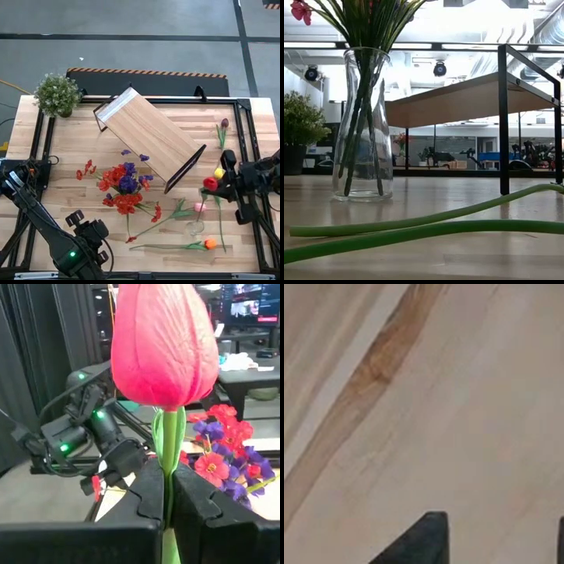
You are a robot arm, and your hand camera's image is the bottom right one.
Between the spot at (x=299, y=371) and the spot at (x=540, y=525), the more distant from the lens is the spot at (x=299, y=371).
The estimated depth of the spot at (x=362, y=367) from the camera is 9.1 inches.
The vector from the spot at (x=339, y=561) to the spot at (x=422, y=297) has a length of 4.3 inches.
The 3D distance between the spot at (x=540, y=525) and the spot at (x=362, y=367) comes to 3.7 inches.
